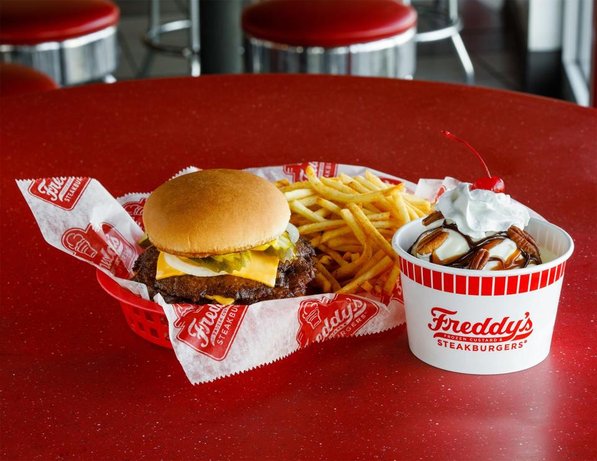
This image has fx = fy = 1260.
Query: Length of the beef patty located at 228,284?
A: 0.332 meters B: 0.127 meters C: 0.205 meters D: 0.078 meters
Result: B: 0.127 meters
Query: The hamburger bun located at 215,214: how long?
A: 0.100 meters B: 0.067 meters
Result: A: 0.100 meters
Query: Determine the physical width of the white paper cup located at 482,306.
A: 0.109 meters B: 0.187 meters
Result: A: 0.109 meters
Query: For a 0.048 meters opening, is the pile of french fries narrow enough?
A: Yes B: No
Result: B: No
